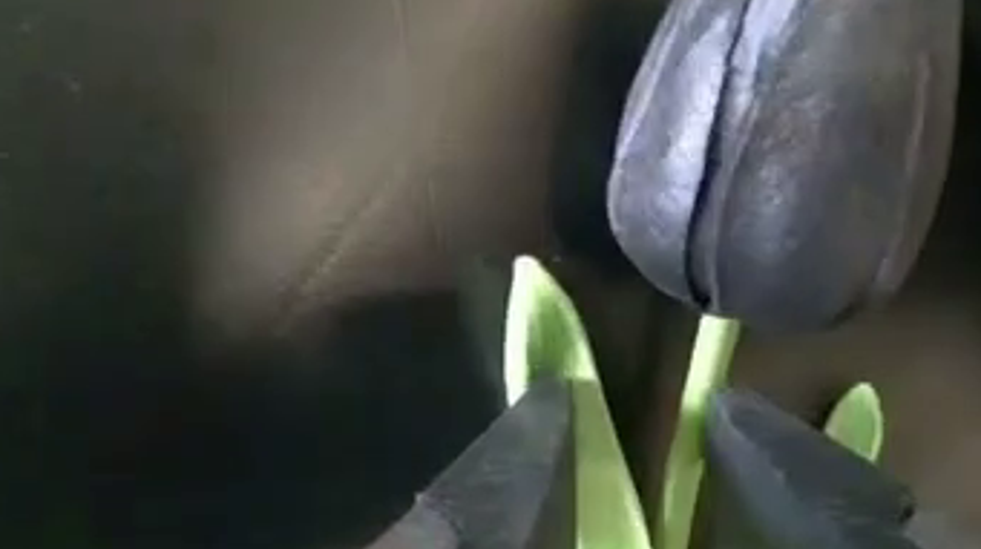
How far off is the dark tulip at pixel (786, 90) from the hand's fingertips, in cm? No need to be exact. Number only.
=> 4
